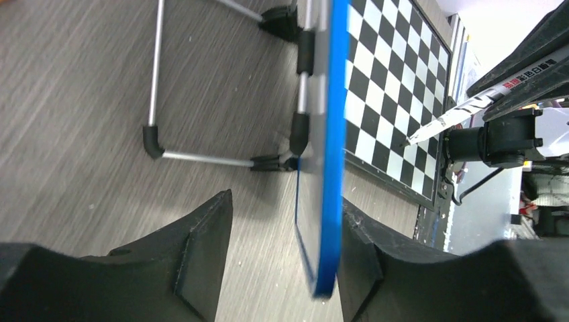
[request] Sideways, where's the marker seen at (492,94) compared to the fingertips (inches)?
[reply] 5.0 in right.
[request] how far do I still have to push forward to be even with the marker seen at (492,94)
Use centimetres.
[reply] About 5.8 cm.
